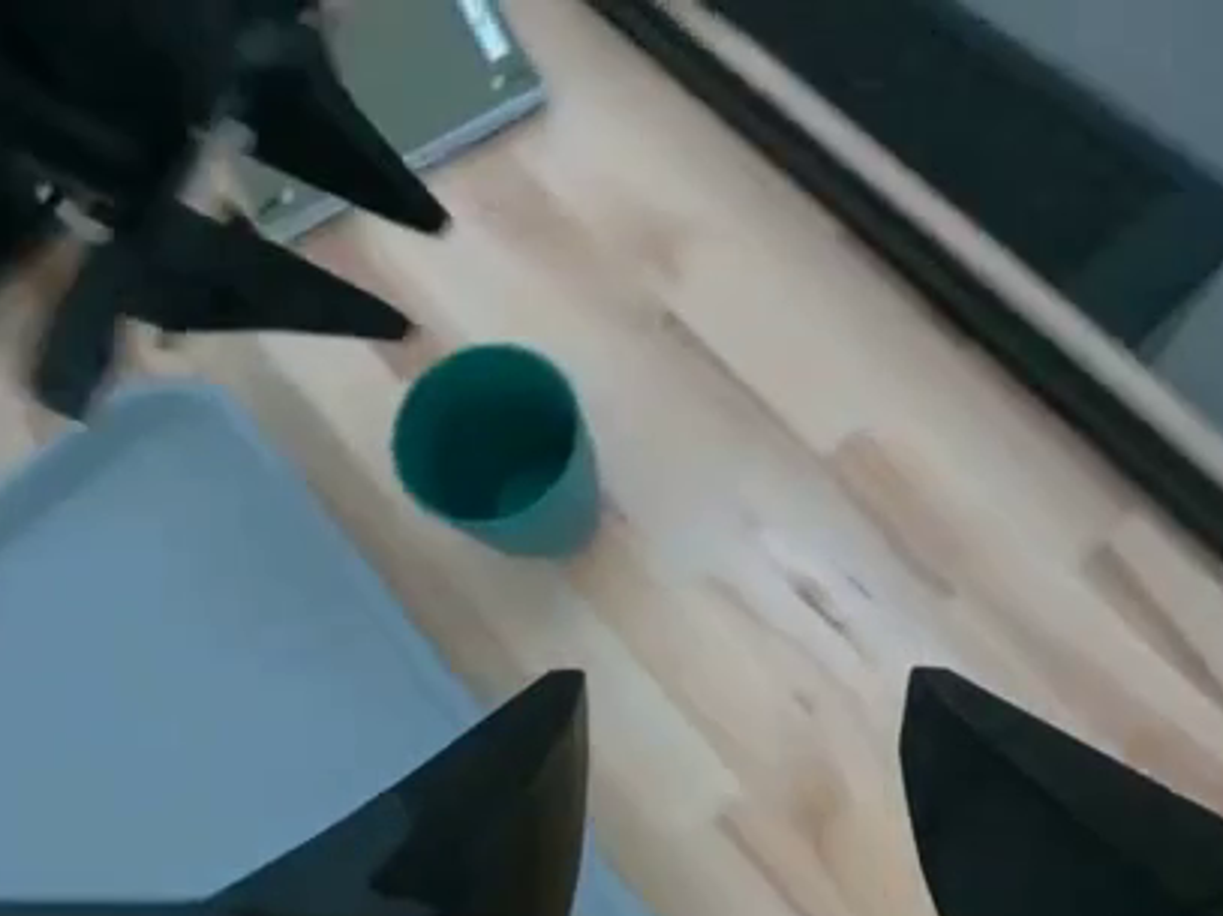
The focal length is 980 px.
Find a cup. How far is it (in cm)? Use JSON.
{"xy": [494, 451], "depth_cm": 47.9}
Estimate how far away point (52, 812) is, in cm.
48.8
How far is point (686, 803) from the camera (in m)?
0.449
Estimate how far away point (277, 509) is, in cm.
51.9
